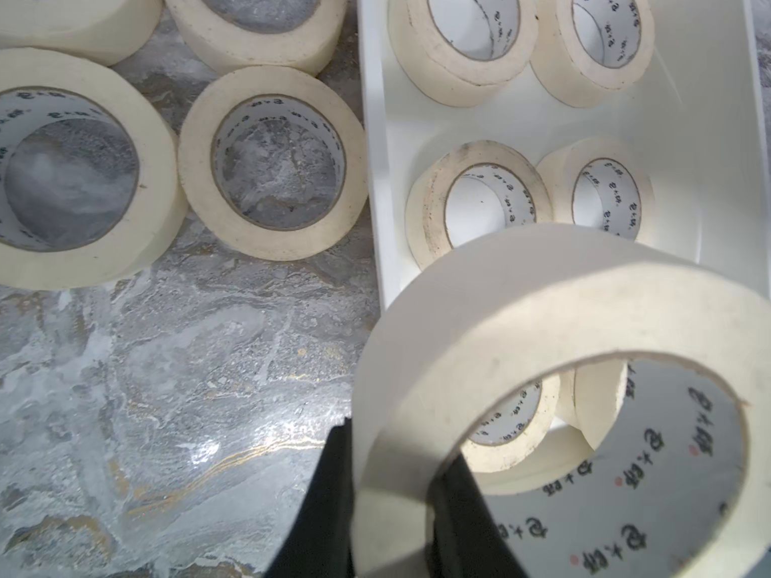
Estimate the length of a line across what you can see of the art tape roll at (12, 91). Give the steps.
Real size ≈ 11.7 cm
Opposite edges: (53, 51), (53, 289)
Size in the image = 289 - 51 = 238 px
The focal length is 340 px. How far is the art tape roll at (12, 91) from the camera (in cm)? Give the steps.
Depth = focal length × real size / size in the image = 340 × 11.7 / 238 = 16.7 cm
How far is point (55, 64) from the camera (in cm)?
17.6
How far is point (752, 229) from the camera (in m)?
0.277
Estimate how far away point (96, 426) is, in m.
0.206
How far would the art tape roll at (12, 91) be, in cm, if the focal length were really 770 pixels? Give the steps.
Depth = focal length × real size / size in the image = 770 × 11.7 / 238 = 37.9 cm
